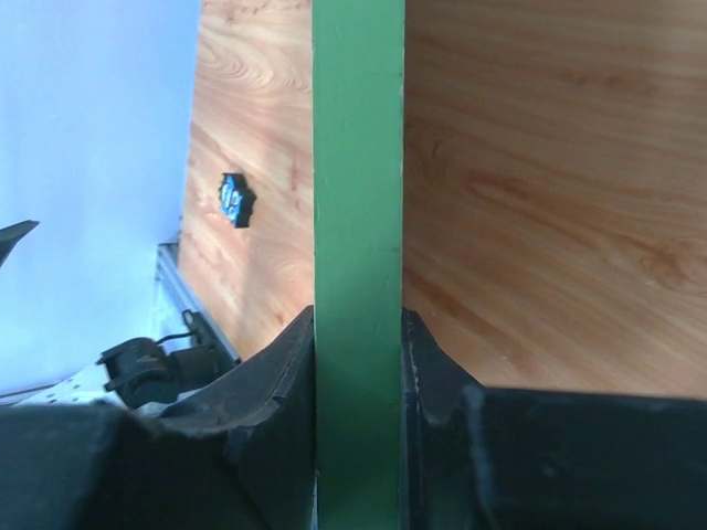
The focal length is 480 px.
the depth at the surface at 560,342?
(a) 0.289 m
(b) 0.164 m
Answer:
a
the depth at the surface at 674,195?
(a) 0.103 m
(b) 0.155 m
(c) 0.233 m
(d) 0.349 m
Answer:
c
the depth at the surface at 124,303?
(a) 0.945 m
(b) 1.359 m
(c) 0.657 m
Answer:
a
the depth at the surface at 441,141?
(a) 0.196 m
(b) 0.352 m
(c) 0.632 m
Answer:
b
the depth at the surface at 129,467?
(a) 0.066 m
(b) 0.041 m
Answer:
b
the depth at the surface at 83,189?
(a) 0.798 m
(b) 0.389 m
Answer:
a
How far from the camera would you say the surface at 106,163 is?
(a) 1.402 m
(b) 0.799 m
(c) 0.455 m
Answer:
b
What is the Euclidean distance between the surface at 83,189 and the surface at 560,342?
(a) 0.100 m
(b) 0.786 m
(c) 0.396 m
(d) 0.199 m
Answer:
b
